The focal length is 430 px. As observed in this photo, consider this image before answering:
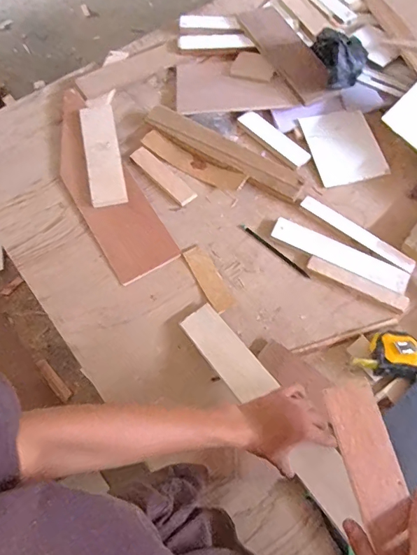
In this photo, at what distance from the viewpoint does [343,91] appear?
0.956 metres

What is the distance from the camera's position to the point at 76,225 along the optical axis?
862 millimetres

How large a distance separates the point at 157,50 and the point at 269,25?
0.929ft

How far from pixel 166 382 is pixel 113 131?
0.546 m

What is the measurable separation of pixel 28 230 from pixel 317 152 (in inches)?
24.60

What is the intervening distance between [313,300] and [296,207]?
202 mm

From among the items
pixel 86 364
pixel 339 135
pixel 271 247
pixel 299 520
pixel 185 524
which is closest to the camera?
pixel 185 524

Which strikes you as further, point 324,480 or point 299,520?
point 299,520

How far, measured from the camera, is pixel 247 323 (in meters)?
0.766

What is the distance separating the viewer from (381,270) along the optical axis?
2.635 ft

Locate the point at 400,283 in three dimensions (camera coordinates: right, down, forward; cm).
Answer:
(35.3, 1.1, 78.8)

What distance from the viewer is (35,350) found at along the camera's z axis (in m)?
1.597

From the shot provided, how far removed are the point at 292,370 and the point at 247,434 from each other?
23.5cm

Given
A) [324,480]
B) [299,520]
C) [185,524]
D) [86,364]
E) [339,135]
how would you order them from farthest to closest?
[339,135] → [86,364] → [299,520] → [324,480] → [185,524]

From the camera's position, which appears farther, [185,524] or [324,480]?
[324,480]

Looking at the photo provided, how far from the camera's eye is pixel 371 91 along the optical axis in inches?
38.27

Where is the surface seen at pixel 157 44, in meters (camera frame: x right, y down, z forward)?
(-0.128, -0.588, 1.081)

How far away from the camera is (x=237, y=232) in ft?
2.844

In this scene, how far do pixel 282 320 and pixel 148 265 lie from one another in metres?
0.272

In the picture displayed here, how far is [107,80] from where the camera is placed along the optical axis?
102.5cm

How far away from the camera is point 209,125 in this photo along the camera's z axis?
95.6cm

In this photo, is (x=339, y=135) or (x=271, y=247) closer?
(x=271, y=247)

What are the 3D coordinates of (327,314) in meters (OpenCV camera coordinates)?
(0.217, 0.068, 0.783)
